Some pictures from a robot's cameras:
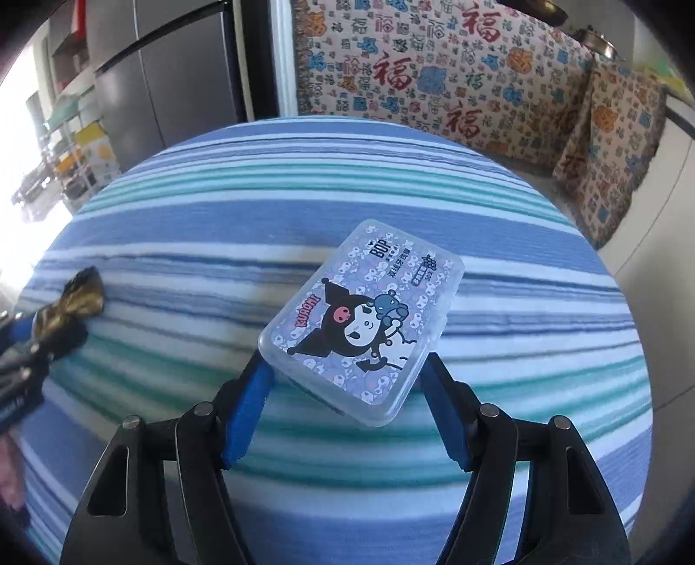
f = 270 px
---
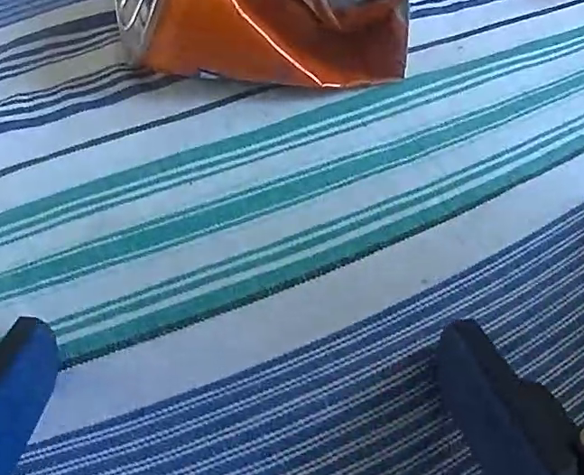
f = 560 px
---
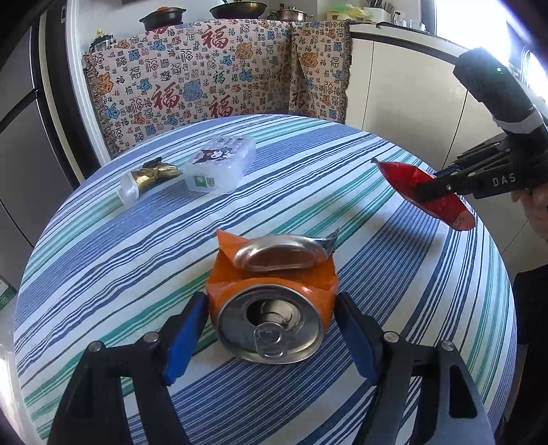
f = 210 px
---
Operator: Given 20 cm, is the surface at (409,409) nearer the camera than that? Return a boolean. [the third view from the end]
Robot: True
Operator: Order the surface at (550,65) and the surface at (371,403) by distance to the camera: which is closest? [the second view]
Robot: surface at (371,403)
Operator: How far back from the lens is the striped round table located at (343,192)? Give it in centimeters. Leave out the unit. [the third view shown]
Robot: 21.6
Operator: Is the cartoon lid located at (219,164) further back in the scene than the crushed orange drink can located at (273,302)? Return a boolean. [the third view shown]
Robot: True
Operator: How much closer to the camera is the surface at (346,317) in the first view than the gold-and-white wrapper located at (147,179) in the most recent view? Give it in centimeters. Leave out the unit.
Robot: 10.3
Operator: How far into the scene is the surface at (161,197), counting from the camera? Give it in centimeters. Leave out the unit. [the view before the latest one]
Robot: 14.0
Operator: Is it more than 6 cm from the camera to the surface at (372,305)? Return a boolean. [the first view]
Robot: True
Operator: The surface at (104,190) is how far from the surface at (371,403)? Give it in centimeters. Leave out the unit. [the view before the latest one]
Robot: 8.6
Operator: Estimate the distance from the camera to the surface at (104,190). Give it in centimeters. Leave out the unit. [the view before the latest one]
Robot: 14.0
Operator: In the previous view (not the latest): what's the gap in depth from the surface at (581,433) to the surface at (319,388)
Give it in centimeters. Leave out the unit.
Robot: 4.1
